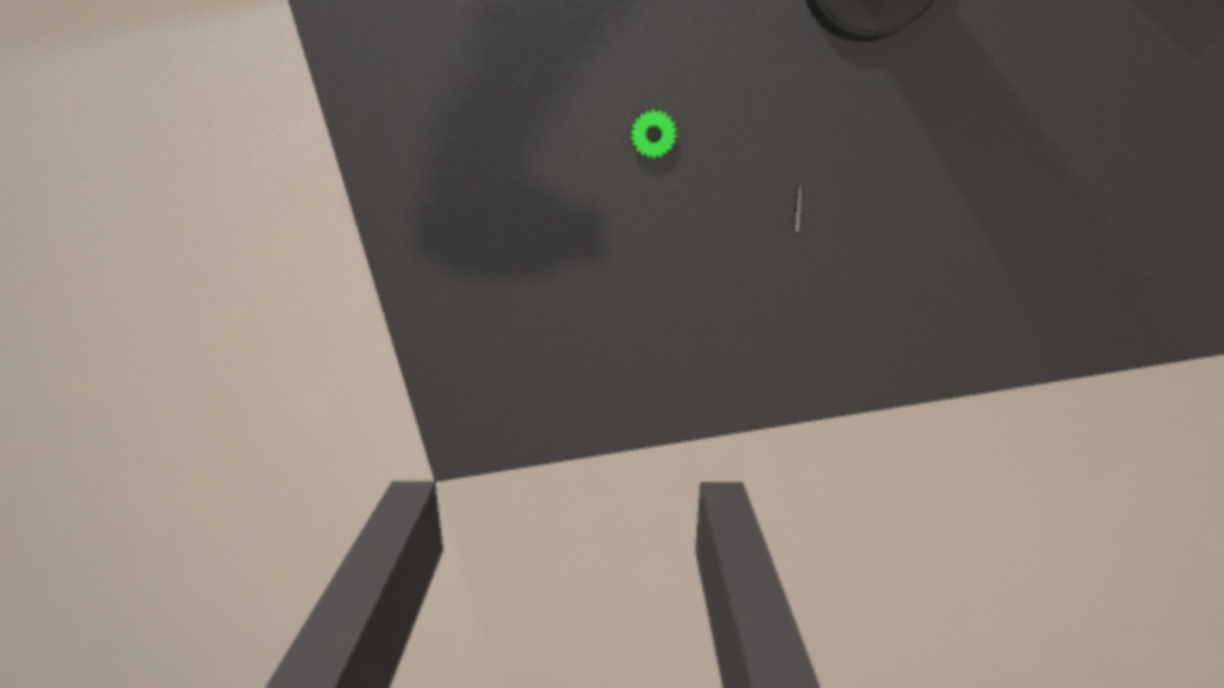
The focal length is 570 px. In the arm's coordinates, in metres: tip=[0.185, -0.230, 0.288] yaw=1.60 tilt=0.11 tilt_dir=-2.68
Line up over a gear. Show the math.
Gear: at (645, 127)
Going straight down, the gripper lands at: (612, 299)
Gap right in the image ≈ 0.023 m
Gap up in the image ≈ 0.123 m
Image right, in the arm's axes = (cos(yaw), sin(yaw)) = (cos(1.60), sin(1.60)) = (-0.029, 1.000)
Image up, in the arm's axes = (-sin(yaw), cos(yaw)) = (-1.000, -0.029)
Move = gap right × image right + gap up × image up = 0.023 × (-0.029, 1.000) + 0.123 × (-1.000, -0.029) = (-0.124, 0.019) m
New position = tip + move = (0.185, -0.230) + (-0.124, 0.019) = (0.061, -0.211) m
Distance to move = √((-0.124)² + 0.019²) = 0.125 m
Lined up before the move (within 0.02 m)? 0.125 ≥ 0.02, so no
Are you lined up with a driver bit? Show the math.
Driver bit: at (798, 207)
Going straight down, the gripper lands at: (612, 299)
Gap right in the image ≈ 0.134 m
Gap up in the image ≈ 0.070 m
Image right, in the arm's axes = (cos(yaw), sin(yaw)) = (cos(1.60), sin(1.60)) = (-0.029, 1.000)
Image up, in the arm's axes = (-sin(yaw), cos(yaw)) = (-1.000, -0.029)
Move = gap right × image right + gap up × image up = 0.134 × (-0.029, 1.000) + 0.070 × (-1.000, -0.029) = (-0.074, 0.132) m
New position = tip + move = (0.185, -0.230) + (-0.074, 0.132) = (0.111, -0.098) m
Distance to move = √((-0.074)² + 0.132²) = 0.151 m
Lined up (within 0.02 m)? 0.151 ≥ 0.02, so no
